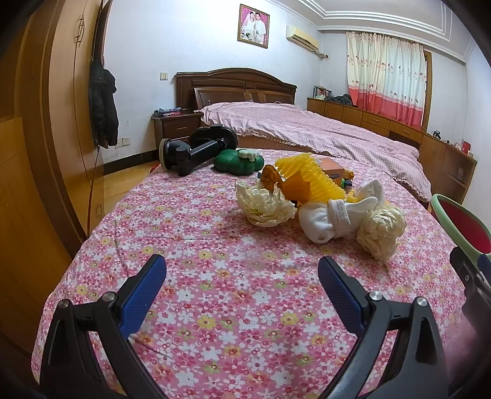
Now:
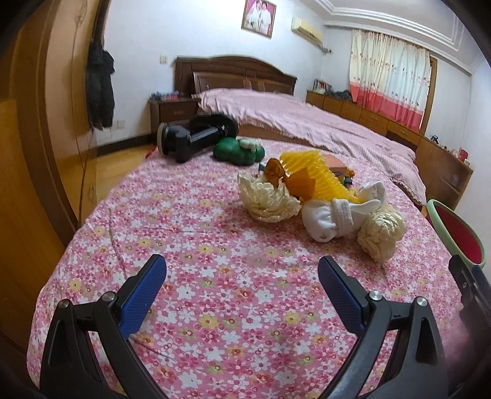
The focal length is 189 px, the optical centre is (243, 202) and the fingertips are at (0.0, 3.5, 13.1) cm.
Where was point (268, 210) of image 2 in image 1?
[265, 215]
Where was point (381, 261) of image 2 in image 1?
[382, 258]
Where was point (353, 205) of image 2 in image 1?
[349, 204]
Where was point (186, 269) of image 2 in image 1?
[186, 273]
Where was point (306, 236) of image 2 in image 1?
[304, 238]
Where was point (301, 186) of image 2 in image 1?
[296, 190]
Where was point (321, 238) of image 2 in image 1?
[318, 239]
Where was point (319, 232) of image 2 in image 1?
[316, 233]
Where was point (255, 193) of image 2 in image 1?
[251, 200]
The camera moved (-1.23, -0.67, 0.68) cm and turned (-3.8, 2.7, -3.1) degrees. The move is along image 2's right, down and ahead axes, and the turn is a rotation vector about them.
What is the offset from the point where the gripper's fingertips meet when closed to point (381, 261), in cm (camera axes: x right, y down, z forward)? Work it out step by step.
In image 1: (382, 258)
Lens distortion: too large to triangulate
Depth by eye ≈ 15.3 cm
Right of the camera ≈ 14.5 cm
Down from the camera ≈ 6.1 cm
From the fingertips = (right, down, depth) - fingertips = (14.5, 6.1, 15.3) - (0.0, 3.5, 13.1) = (14.5, 2.6, 2.2) cm
Would closing now pinch that exact spot? no
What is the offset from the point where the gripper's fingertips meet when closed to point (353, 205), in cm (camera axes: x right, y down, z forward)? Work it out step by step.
In image 1: (349, 204)
Lens distortion: too large to triangulate
Depth by eye ≈ 17.2 cm
Right of the camera ≈ 11.5 cm
Down from the camera ≈ 0.2 cm
From the fingertips = (right, down, depth) - fingertips = (11.5, 0.2, 17.2) - (0.0, 3.5, 13.1) = (11.5, -3.3, 4.1) cm
Would closing now pinch that exact spot? no
